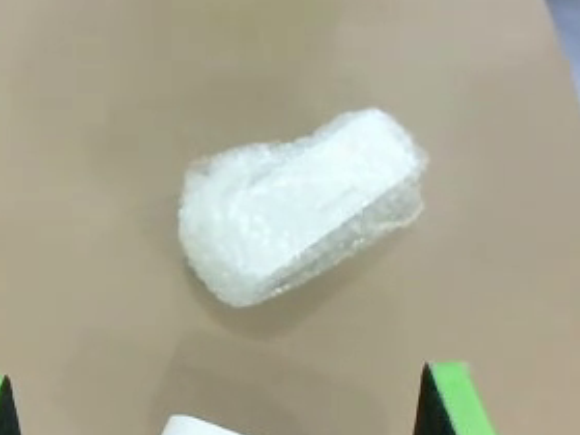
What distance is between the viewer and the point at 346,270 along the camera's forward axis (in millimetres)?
500

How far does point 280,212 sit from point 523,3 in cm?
37.7

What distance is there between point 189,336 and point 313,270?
89mm

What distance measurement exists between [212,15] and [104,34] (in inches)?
3.50

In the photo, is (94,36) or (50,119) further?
(94,36)

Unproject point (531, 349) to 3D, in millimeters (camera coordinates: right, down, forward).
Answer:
(163, 89, 488)

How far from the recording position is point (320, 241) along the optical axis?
424 millimetres

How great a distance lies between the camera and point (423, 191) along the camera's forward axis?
21.20 inches

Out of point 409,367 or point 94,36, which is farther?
point 94,36

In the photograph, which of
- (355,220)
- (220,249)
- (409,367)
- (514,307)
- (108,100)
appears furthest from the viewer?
(108,100)

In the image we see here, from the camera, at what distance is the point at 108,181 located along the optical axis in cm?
50.9

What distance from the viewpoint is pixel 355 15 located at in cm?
61.7

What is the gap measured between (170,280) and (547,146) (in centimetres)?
31.2

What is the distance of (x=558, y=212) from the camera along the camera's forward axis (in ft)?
1.793

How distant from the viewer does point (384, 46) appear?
60.3 centimetres

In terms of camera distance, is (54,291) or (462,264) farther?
(462,264)

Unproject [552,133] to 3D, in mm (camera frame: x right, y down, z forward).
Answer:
(212, -65, 583)

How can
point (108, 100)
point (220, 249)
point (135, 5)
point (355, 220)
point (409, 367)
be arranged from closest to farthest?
point (220, 249) → point (355, 220) → point (409, 367) → point (108, 100) → point (135, 5)

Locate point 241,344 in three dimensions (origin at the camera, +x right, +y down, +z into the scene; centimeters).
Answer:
(-2.9, 7.9, 46.5)

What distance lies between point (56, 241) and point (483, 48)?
0.382 metres

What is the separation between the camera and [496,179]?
553 mm

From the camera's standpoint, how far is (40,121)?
52.5cm

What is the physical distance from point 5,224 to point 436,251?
293 millimetres
